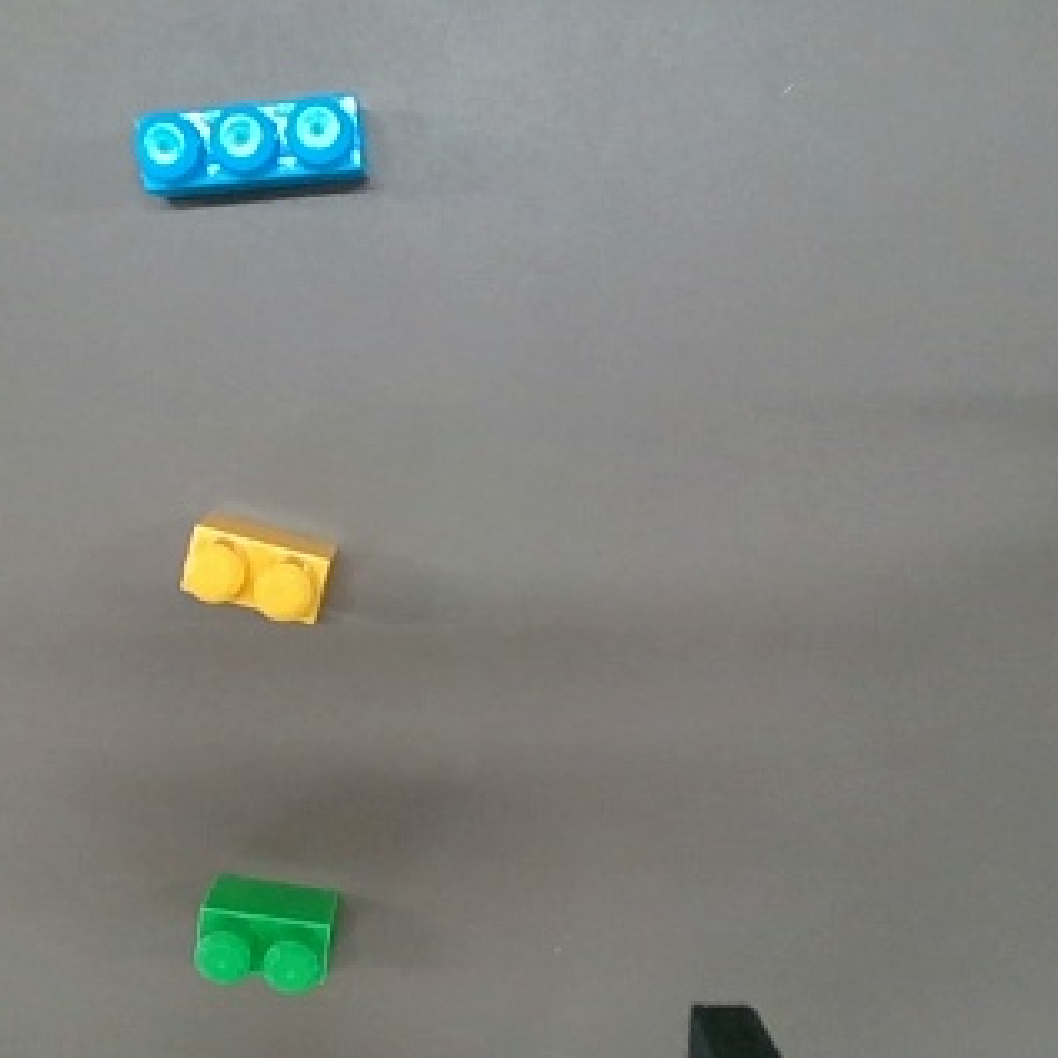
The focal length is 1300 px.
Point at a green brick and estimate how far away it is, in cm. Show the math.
Pixel: (268, 929)
Opposite edges: (197, 923), (329, 945)
Size in pixels = sqrt((329 - 197)**2 + (945 - 923)**2) = 134 px
Actual size ~ 6.2 cm
Distance = focal length * actual size / size in pixels = 1300 * 6.2 / 134 = 60.1 cm
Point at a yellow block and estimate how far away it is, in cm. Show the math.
Pixel: (261, 569)
Opposite edges: (187, 551), (323, 587)
Size in pixels = sqrt((323 - 187)**2 + (587 - 551)**2) = 141 px
Actual size ~ 6.1 cm
Distance = focal length * actual size / size in pixels = 1300 * 6.1 / 141 = 56.2 cm
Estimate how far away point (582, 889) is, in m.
0.635
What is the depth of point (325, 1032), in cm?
65.5
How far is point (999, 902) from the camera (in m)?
0.628
